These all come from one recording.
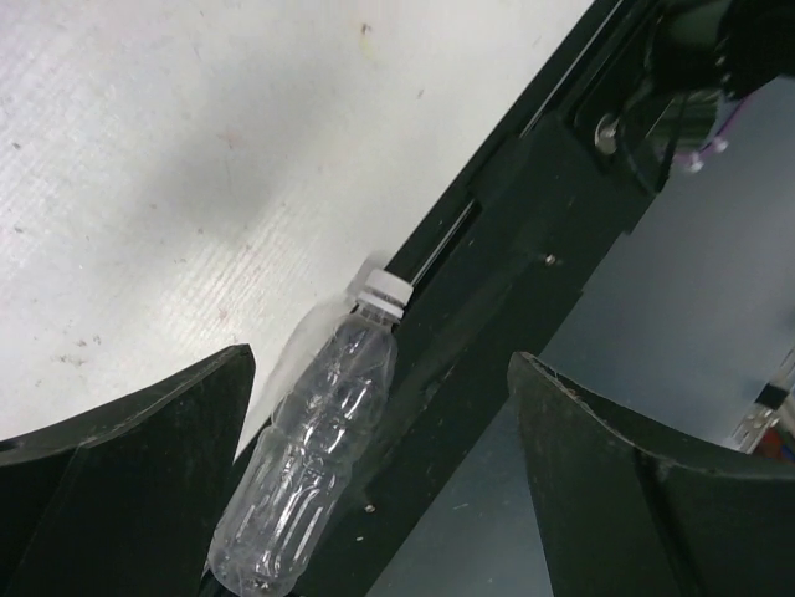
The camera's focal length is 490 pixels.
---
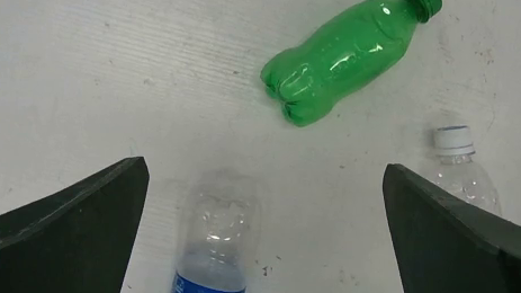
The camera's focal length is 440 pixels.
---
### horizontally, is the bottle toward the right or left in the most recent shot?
Right.

